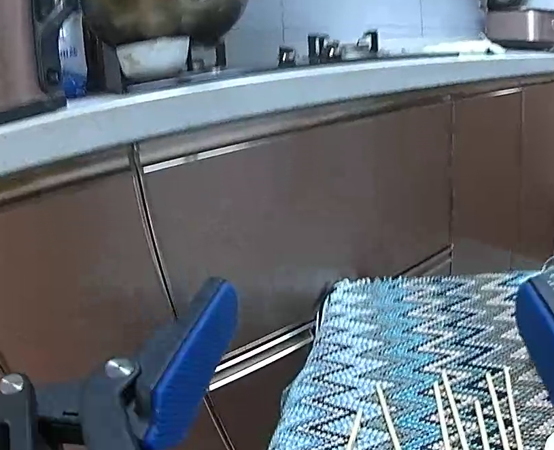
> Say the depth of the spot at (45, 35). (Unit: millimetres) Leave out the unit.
394
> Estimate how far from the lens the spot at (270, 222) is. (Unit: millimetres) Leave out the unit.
572
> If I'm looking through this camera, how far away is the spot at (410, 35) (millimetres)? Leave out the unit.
1305
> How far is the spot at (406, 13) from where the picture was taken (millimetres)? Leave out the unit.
1267
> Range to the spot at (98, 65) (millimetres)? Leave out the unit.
764
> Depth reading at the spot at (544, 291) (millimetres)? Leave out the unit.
100
